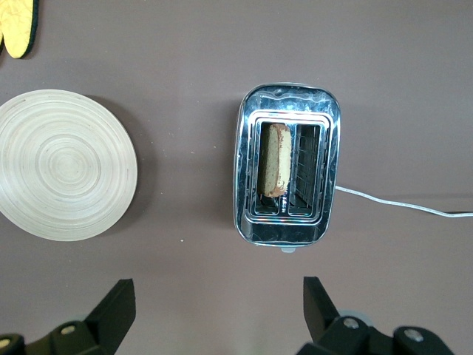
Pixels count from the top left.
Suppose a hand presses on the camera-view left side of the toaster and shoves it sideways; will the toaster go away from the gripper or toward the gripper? away from the gripper
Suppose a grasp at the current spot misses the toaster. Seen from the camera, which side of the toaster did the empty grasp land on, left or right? left
